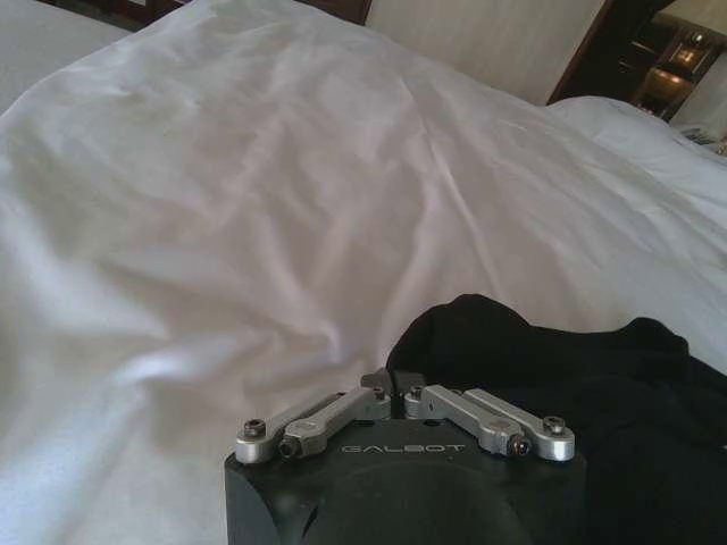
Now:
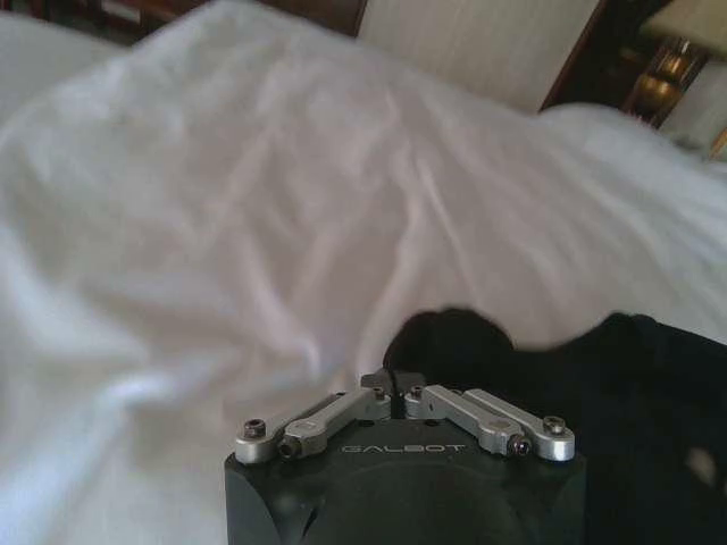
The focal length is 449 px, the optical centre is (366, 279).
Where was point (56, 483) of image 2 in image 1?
[74, 463]
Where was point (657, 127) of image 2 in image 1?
[667, 121]
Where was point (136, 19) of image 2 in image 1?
[142, 2]
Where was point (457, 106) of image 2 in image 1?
[468, 94]
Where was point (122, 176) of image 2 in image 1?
[135, 154]
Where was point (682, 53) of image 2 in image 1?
[694, 46]
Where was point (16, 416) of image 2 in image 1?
[32, 393]
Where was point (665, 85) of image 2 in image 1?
[676, 78]
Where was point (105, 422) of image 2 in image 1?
[123, 403]
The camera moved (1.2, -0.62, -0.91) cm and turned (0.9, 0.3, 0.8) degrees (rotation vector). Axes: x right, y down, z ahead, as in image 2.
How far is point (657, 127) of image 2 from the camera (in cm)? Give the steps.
In image 1: (667, 121)
Lens distortion: small
With the camera's turn undone = (667, 121) rotated by (-0.9, -0.3, -0.8) degrees = (660, 125)
Parallax in x = 660 − 657 = 3 px, too small to triangulate
Depth by eye ≈ 217.8 cm
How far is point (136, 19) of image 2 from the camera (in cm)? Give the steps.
In image 1: (142, 2)
Lens distortion: small
With the camera's turn undone = (142, 2) rotated by (-0.9, -0.3, -0.8) degrees = (137, 14)
Parallax in y = 14 − 19 = -5 px, too small to triangulate
Depth by eye ≈ 269.1 cm
